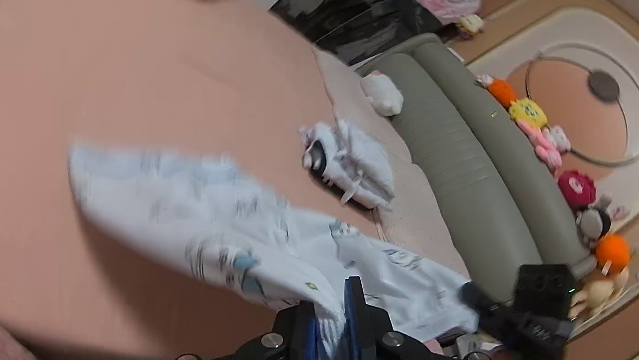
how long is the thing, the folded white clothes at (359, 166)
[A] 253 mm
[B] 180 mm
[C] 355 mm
A
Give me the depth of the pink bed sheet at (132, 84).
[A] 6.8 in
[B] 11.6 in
B
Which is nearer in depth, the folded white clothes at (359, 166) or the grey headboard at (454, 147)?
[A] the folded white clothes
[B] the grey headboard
A
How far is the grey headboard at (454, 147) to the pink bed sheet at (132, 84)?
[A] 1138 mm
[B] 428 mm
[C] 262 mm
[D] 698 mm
A
